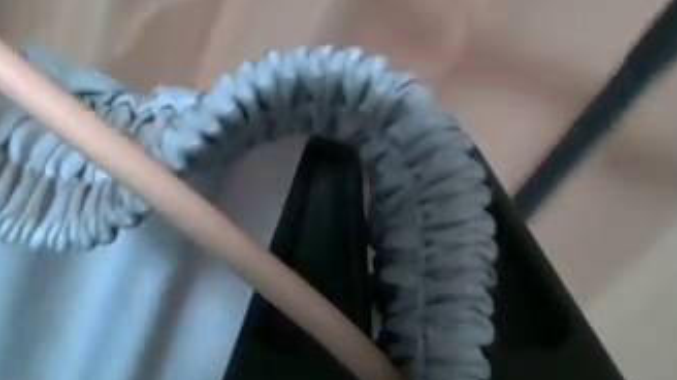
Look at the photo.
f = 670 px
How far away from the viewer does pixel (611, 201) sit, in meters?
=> 0.614 meters
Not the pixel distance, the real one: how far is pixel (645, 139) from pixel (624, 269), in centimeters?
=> 16.0 centimeters
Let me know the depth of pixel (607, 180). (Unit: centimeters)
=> 59.9 centimeters
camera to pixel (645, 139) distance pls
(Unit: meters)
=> 0.565 meters
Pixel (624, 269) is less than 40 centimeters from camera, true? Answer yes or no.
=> no
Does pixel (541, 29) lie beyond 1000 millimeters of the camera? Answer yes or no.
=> no
